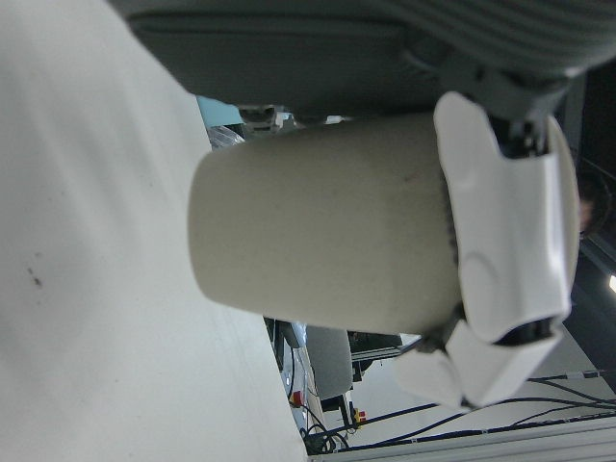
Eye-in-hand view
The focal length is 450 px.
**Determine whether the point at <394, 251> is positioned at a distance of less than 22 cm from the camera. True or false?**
True

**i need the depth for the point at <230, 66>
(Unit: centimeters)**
8.3 cm from the camera.

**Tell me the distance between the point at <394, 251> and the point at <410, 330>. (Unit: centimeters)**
roughly 2.2 cm

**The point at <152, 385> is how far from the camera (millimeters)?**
It's roughly 272 mm from the lens.

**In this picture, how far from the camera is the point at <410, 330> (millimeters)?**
The depth is 110 mm.

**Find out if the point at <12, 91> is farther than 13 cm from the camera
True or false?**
True

